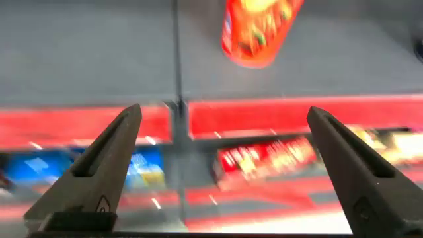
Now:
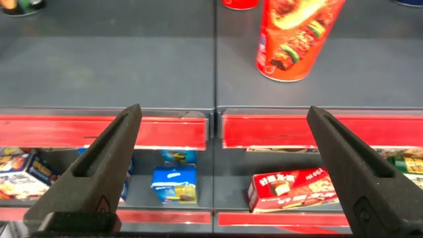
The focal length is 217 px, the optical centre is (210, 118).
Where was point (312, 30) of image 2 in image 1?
[279, 14]
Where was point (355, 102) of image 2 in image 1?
[317, 87]
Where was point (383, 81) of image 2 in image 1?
[342, 65]
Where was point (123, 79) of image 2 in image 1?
[68, 63]
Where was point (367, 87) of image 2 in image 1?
[328, 71]
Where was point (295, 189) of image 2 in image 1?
[258, 163]
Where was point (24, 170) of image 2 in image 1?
out of view
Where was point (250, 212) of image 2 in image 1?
[216, 186]
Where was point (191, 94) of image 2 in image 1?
[152, 82]
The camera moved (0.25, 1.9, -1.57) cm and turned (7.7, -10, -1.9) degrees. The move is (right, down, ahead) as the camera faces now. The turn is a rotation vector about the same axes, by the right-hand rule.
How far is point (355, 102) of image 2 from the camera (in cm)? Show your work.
Match in image 1: (317, 87)
Lens distortion: small
Corrected for the turn = (317, 87) rotated by (-7.7, 10, 1.9) degrees = (368, 119)
Shift in y = 119 − 102 = 17 px
Pixels from centre = 119 − 118 = 1 px
Depth = (focal length × move down − pixels from centre × move ahead) ÷ shift = (217 × 1.9 − 1 × (-1.57)) ÷ 17 = (412.3 − (-1.57)) ÷ 17 = 413.87 ÷ 17 = 24.3 cm
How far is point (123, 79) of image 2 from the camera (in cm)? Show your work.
Match in image 1: (68, 63)
Lens distortion: small
Corrected for the turn = (68, 63) rotated by (-7.7, 10, 1.9) degrees = (121, 93)
Shift in y = 93 − 79 = 14 px
Pixels from centre = 93 − 118 = -25 px
Depth = (focal length × move down − pixels from centre × move ahead) ÷ shift = (217 × 1.9 − (-25) × (-1.57)) ÷ 14 = (412.3 − 39.25) ÷ 14 = 373.05 ÷ 14 = 26.6 cm
